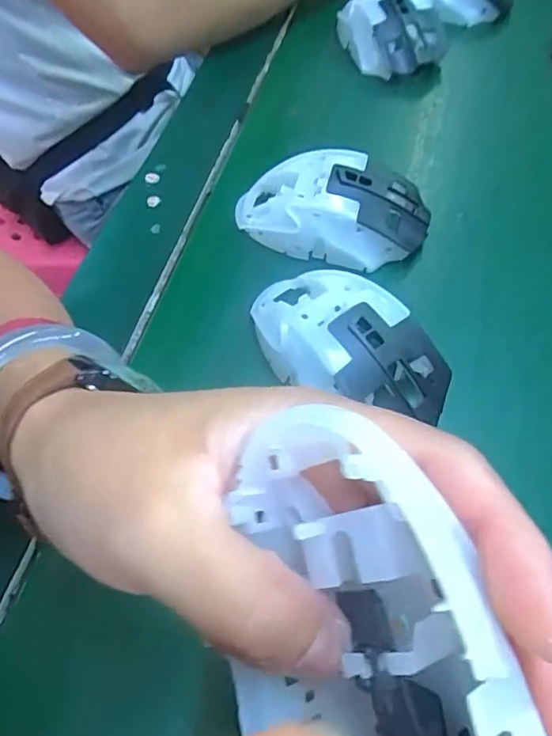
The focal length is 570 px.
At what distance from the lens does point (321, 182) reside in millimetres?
332

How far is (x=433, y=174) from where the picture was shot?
0.39 metres

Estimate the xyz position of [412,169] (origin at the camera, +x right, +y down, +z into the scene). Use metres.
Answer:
(0.090, -0.131, 0.377)

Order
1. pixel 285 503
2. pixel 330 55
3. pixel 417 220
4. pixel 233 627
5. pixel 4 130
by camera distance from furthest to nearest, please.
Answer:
pixel 4 130 > pixel 330 55 > pixel 417 220 > pixel 285 503 > pixel 233 627

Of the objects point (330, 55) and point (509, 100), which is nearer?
point (509, 100)

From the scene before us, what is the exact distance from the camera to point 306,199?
1.090 feet

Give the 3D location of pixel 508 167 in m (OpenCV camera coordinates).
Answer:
(0.163, -0.140, 0.400)

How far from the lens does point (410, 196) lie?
13.41 inches

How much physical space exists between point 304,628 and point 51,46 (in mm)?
572

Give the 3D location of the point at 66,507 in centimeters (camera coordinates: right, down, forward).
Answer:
(-4.7, 3.1, 12.8)

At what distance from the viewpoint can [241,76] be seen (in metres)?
0.45

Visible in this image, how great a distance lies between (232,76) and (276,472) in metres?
0.42

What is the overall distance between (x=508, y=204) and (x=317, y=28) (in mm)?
221

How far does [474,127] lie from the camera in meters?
0.41

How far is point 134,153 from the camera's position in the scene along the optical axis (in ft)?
2.00

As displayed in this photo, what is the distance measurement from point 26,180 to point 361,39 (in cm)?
39.3

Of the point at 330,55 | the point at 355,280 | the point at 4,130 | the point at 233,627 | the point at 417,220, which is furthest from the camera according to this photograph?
the point at 4,130

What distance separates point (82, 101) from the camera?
56.9cm

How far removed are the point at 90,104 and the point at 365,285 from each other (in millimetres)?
432

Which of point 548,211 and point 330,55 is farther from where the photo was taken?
point 330,55

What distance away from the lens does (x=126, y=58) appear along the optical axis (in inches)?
16.63

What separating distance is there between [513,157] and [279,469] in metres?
0.36

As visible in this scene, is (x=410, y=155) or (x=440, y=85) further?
(x=440, y=85)
